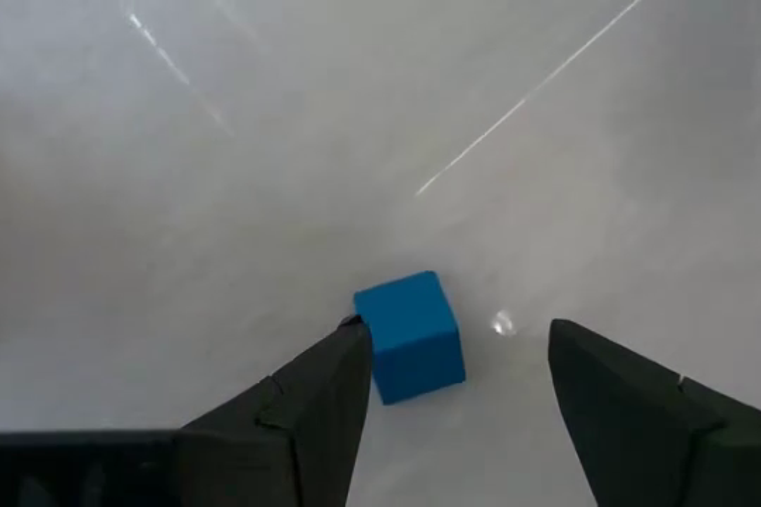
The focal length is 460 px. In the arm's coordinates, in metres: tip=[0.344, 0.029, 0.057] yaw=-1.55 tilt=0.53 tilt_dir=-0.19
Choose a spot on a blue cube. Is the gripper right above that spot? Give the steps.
Blue cube: pixel (410, 335)
Where the gripper would land: (440, 336)
Gap right in the picture ≈ -0.009 m
Gap up in the picture ≈ 0.000 m
Picture right, in the arm's axes = (cos(yaw), sin(yaw)) = (cos(-1.55), sin(-1.55)) = (0.021, -1.000)
Picture up, in the arm's axes = (-sin(yaw), cos(yaw)) = (1.000, 0.021)
Move = gap right × picture right + gap up × picture up = -0.009 × (0.021, -1.000) + 0.000 × (1.000, 0.021) = (0.000, 0.009) m
New position = tip + move = (0.344, 0.029) + (0.000, 0.009) = (0.344, 0.038) m
Length of the move = √(0.000² + 0.009²) = 0.009 m
Lined up (within 0.02 m)? 0.009 < 0.02, so yes
